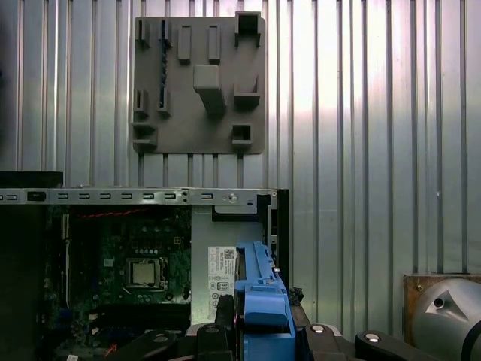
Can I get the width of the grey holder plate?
approx. 0.206 metres
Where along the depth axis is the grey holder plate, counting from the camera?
approx. 0.465 metres
